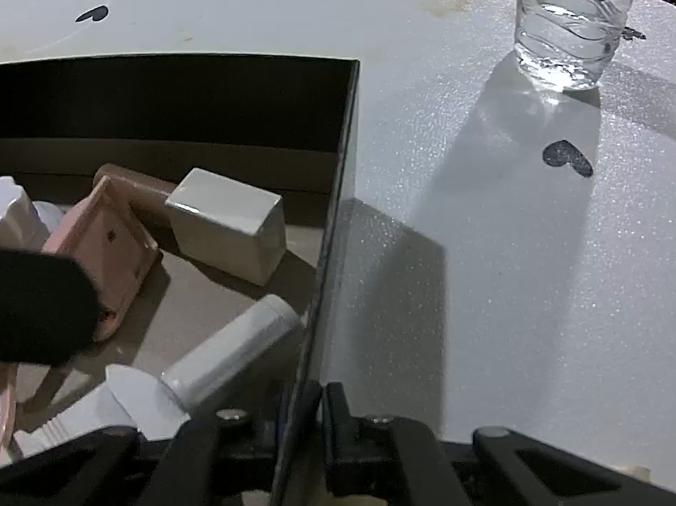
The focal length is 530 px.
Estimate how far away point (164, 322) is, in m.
0.189
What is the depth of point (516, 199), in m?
0.223
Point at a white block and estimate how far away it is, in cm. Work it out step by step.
Position in the image: (228, 224)
Edge pixels: (166, 200), (285, 246)
Size in pixels = sqrt((285 - 166)**2 + (246 - 200)**2) = 128 px
Actual size ~ 4.6 cm
Depth = focal length * actual size / size in pixels = 530 * 4.6 / 128 = 19.0 cm
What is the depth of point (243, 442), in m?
0.088
